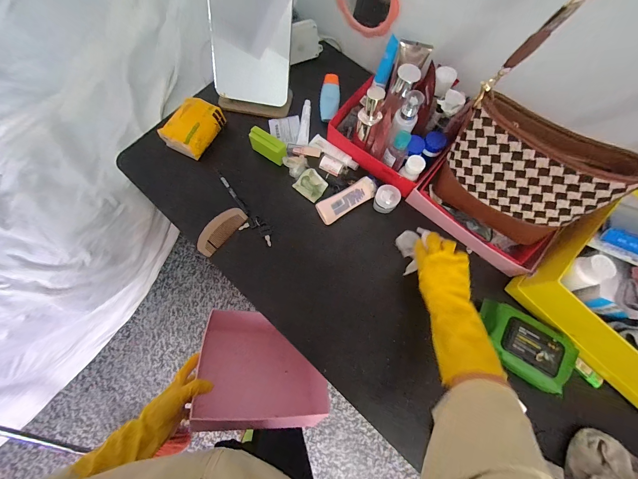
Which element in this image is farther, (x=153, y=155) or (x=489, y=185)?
(x=153, y=155)

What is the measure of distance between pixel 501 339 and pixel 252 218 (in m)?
0.509

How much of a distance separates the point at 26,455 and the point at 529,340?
1.765m

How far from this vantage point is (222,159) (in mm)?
703

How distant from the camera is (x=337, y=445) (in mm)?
1075

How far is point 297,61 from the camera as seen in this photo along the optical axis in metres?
0.663

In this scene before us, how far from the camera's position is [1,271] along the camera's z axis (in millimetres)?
701

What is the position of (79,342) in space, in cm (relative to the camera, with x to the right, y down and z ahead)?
(-82.9, 35.7, 93.0)

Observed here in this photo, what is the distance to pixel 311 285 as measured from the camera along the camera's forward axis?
0.548m

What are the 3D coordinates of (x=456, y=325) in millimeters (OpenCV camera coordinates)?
(203, 127, 398)

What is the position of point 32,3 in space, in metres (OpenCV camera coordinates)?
(-0.884, -0.729, 0.829)

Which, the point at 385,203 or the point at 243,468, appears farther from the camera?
the point at 385,203

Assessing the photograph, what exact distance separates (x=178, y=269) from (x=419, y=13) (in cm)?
130.5

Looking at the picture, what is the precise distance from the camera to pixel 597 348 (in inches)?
17.57

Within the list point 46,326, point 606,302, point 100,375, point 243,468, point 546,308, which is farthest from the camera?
point 100,375

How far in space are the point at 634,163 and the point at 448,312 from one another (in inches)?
12.00

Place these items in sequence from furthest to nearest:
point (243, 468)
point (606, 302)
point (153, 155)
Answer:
point (153, 155), point (606, 302), point (243, 468)

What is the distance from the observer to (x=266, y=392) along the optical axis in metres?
0.613

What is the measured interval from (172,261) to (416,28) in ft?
4.241

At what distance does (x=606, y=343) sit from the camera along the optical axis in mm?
424

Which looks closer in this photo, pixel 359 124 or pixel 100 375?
pixel 359 124

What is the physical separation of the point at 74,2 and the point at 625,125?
1.580 metres

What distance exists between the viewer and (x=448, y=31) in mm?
498
